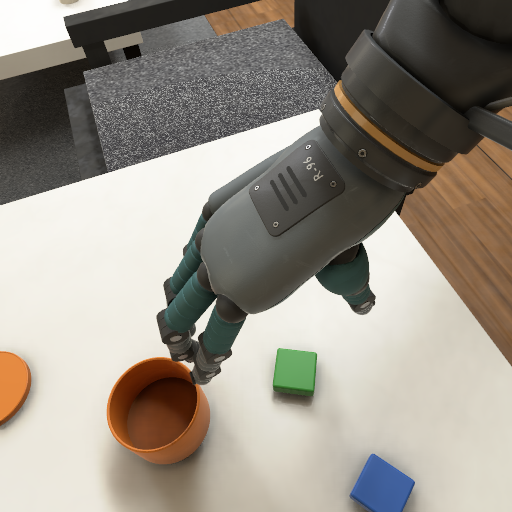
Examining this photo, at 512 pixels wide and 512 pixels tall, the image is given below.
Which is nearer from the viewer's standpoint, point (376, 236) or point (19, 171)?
point (376, 236)

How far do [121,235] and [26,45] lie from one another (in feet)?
4.74

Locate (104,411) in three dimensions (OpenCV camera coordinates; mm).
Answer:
(-127, 130, 359)

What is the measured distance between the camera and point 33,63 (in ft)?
5.08

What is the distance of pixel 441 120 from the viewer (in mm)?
154

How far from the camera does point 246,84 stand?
1104 mm

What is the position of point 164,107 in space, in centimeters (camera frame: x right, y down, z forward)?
(-22.8, -37.1, 107.3)

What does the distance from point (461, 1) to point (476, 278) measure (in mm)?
1415

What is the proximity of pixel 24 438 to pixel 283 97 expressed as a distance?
93.0 centimetres

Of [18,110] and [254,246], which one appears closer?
[254,246]

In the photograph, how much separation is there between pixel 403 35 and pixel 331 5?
110.9 cm

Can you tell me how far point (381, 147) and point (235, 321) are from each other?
0.10 m

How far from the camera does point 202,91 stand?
110.0 cm

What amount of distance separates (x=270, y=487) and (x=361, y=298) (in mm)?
167

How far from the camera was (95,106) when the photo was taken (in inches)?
43.11

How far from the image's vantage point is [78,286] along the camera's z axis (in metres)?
0.43

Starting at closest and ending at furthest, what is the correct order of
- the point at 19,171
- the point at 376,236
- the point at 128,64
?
the point at 376,236 < the point at 128,64 < the point at 19,171

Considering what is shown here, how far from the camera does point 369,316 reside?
391 millimetres

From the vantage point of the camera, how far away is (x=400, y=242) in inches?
17.12

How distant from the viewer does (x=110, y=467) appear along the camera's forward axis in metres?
0.34

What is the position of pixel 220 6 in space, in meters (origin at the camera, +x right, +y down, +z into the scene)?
(-0.102, -0.716, 1.235)

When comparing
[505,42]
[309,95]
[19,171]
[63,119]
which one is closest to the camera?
[505,42]

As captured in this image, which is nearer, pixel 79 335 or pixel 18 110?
pixel 79 335
